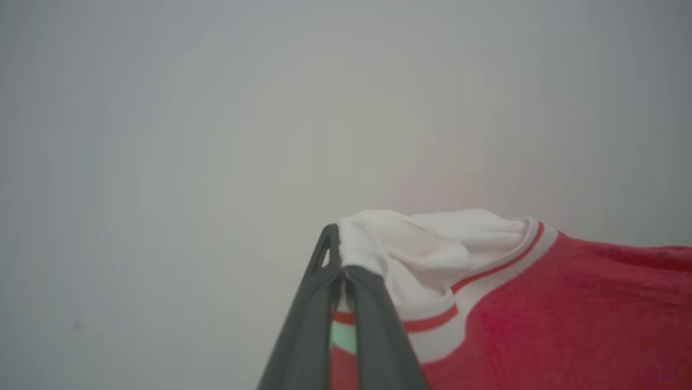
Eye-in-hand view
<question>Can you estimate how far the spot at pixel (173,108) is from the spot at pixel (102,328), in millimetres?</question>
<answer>~188 mm</answer>
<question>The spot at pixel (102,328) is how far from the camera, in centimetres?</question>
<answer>~20.2 cm</answer>
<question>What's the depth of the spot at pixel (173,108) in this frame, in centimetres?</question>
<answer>~22.1 cm</answer>
